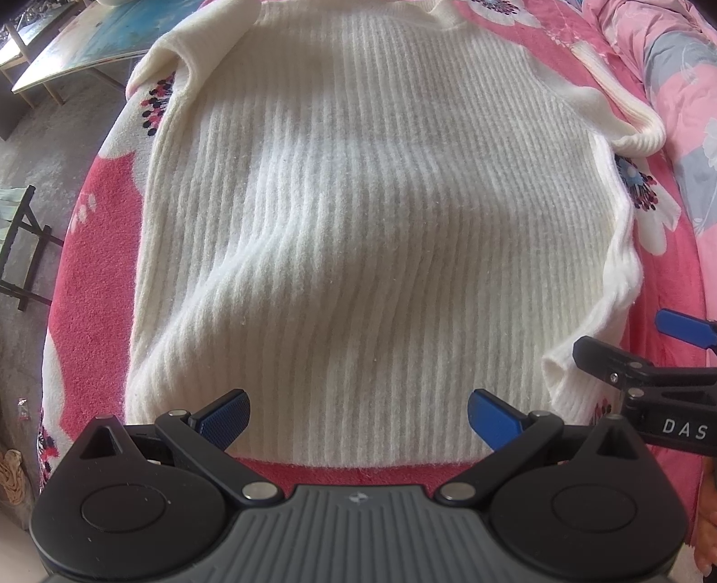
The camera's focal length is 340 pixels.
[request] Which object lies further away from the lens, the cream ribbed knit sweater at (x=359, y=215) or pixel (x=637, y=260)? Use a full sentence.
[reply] Of the cream ribbed knit sweater at (x=359, y=215) and pixel (x=637, y=260), the more remote from the camera is pixel (x=637, y=260).
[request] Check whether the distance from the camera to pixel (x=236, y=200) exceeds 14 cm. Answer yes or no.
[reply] yes
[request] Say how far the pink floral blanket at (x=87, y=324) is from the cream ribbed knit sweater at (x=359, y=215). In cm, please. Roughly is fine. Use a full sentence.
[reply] The estimated distance from the cream ribbed knit sweater at (x=359, y=215) to the pink floral blanket at (x=87, y=324) is 22 cm.
